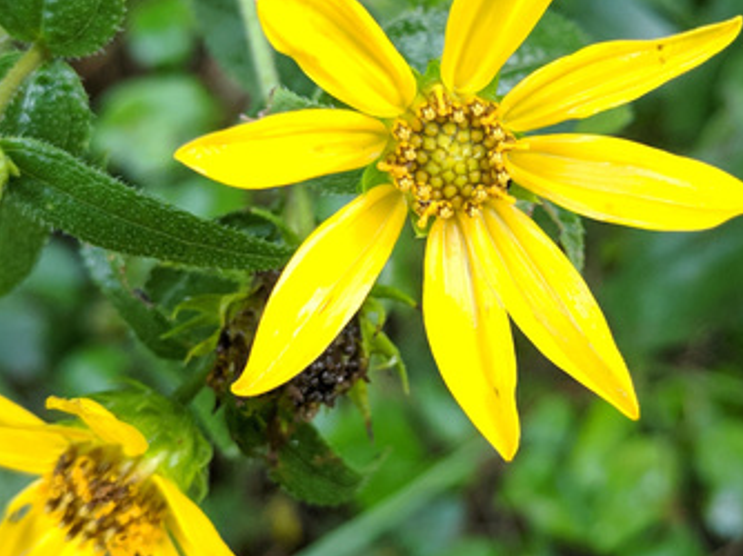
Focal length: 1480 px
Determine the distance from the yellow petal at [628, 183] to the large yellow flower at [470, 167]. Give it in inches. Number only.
0.6
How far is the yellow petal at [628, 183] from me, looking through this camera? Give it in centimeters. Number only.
13.8
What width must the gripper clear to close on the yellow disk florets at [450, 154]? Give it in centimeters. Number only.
1.3
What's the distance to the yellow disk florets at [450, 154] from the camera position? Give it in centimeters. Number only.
14.5
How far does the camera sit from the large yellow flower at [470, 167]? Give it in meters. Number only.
0.146
